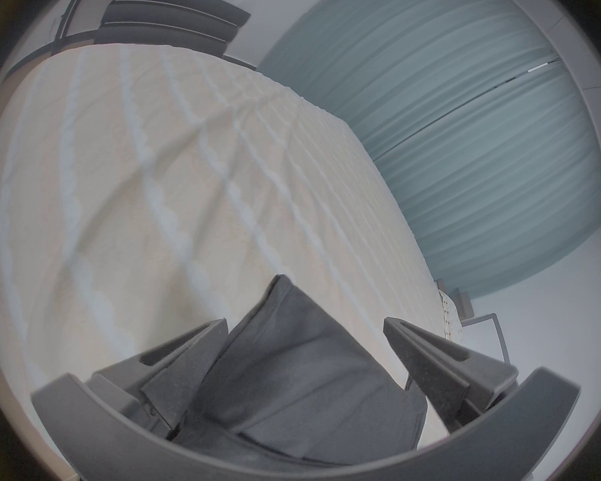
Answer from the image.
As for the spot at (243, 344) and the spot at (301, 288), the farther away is the spot at (301, 288).
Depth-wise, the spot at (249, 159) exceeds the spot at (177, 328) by 12 cm.
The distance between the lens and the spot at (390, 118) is 108 cm.
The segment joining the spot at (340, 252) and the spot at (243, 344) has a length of 21 cm.
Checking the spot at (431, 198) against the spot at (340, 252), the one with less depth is the spot at (340, 252).
